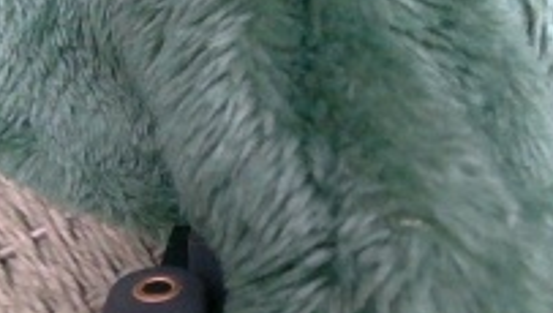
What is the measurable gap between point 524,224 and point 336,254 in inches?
0.85

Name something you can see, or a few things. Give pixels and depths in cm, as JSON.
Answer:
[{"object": "plush toy", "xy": [350, 104], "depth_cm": 6.6}]

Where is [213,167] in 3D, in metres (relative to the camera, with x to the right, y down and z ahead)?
(-0.007, 0.001, 0.070)

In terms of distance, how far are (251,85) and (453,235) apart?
28mm

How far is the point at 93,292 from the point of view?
16.5cm

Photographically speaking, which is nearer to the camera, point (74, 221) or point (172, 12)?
point (172, 12)

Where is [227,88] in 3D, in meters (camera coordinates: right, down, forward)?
(-0.006, -0.008, 0.069)

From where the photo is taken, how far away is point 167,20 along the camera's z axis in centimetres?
7.2

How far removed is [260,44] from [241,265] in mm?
26

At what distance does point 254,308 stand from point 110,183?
3.5 centimetres

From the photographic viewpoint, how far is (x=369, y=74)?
66 millimetres

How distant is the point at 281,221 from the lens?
0.067m

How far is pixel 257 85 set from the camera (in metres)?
0.068

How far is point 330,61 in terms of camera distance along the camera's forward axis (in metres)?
0.067

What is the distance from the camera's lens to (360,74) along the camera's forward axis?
6.6cm

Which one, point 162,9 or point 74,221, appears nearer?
point 162,9

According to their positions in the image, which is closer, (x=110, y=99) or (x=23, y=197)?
(x=110, y=99)

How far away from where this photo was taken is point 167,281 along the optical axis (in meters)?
0.080
